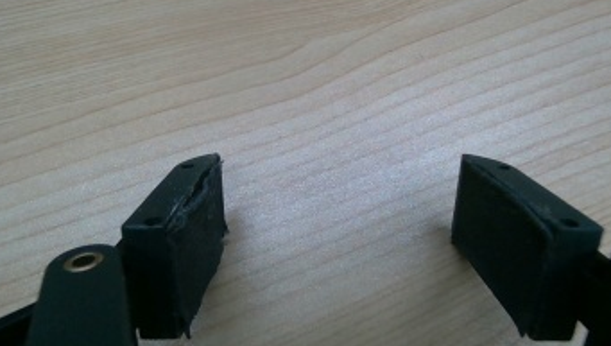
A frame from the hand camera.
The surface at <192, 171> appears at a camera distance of 0.08 m.
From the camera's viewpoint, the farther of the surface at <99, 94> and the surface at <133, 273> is the surface at <99, 94>.
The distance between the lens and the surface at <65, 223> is 0.11 m.
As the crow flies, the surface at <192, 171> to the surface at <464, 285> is 0.07 m.
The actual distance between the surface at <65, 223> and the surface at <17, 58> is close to 0.07 m.
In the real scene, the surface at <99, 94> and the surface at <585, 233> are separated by 0.14 m, point to point.
